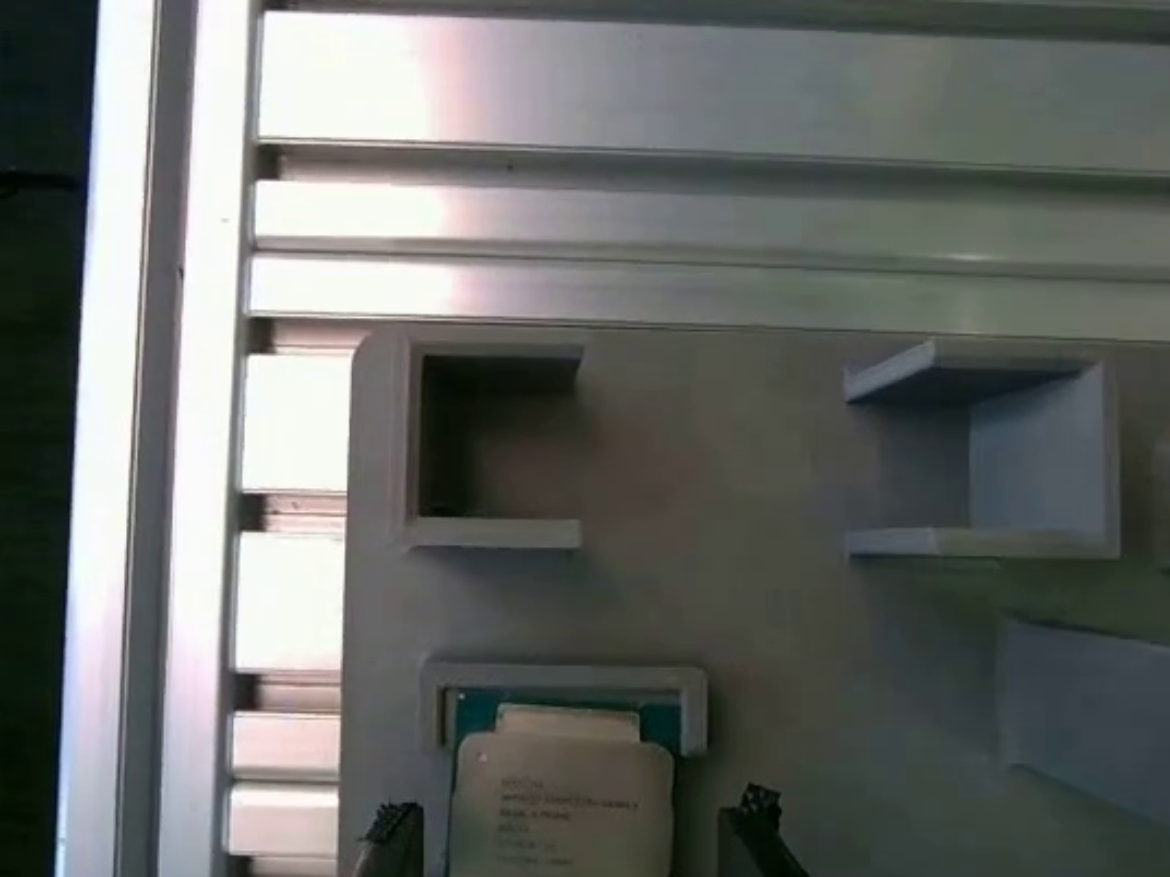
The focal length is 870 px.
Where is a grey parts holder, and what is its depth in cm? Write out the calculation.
Location: (998, 450)
Opposite edges: (882, 449), (1116, 449)
Apparent size = 1116 − 882 = 234 px
Actual size ≈ 4.7 cm
Distance = focal length × actual size ÷ apparent size = 870 × 4.7 ÷ 234 = 17.5 cm
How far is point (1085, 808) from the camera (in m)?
0.186
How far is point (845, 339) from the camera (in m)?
0.191
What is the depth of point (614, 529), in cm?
18.8
